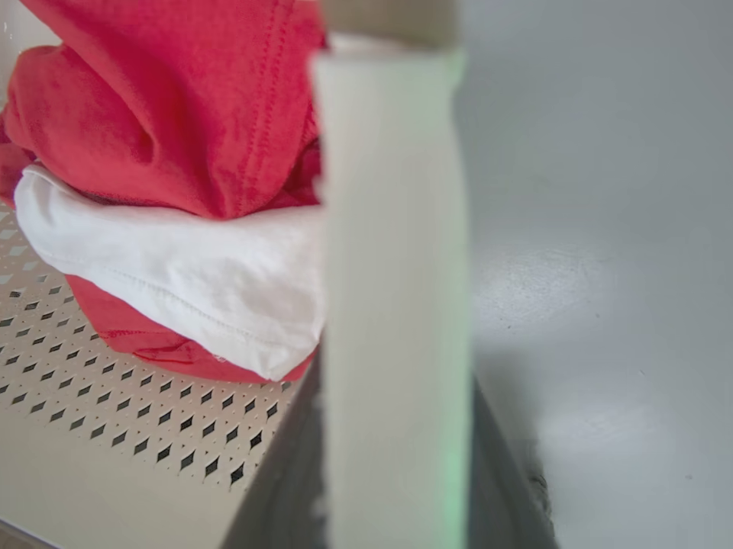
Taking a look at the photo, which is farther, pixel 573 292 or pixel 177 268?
pixel 573 292

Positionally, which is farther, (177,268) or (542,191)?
(542,191)

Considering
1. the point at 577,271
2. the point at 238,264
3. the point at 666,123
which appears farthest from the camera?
the point at 577,271

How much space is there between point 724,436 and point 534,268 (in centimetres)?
20.5

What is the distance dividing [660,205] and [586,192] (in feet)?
0.14

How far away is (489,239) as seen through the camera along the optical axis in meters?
0.26

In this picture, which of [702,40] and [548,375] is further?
[548,375]

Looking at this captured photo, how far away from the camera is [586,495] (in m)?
0.32

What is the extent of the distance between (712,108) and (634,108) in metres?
0.04

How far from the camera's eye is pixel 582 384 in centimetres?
27.4

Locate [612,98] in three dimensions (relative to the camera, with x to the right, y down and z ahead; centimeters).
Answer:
(13.6, -9.8, 19.9)

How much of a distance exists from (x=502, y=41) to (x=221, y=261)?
19.1cm

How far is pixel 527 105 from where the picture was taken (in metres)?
0.21

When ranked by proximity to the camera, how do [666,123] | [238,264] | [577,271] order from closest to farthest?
[238,264], [666,123], [577,271]

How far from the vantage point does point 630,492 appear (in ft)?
1.02

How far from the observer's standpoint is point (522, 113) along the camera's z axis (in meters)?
0.22

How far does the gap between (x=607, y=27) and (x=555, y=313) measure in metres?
0.17

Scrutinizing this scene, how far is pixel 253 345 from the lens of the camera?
0.16 meters

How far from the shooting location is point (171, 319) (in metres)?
0.17

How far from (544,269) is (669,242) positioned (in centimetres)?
7.6

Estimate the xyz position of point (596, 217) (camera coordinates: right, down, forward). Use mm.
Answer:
(144, -36, 229)

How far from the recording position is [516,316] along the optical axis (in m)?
0.27

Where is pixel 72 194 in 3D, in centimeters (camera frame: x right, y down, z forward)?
(-11.8, -3.2, 15.2)
